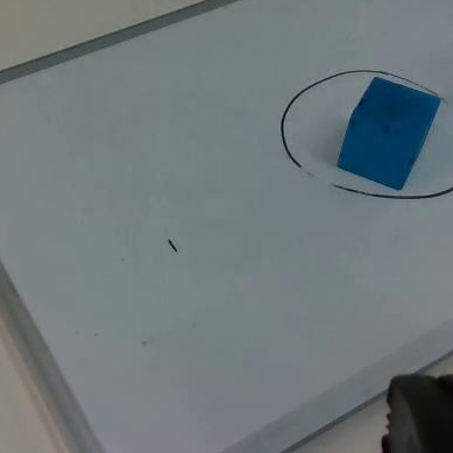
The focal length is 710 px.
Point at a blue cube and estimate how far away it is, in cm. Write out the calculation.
Pixel: (391, 119)
Edges: (370, 178), (404, 85)
Size in pixels = √((404 - 370)² + (178 - 85)²) = 99 px
Actual size ≈ 6.8 cm
Distance from the camera = focal length × actual size / size in pixels = 710 × 6.8 / 99 = 48.8 cm
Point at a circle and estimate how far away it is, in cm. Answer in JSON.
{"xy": [315, 121], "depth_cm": 55.9}
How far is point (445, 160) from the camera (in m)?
0.529
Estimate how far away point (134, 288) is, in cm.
46.0
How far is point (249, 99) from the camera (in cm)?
57.8
